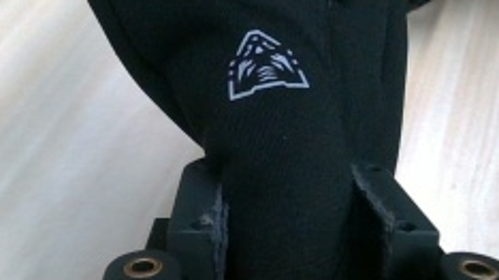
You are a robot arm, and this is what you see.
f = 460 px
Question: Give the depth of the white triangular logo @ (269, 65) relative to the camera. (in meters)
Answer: 0.098 m

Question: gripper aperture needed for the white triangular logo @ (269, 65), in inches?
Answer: 0.6 in

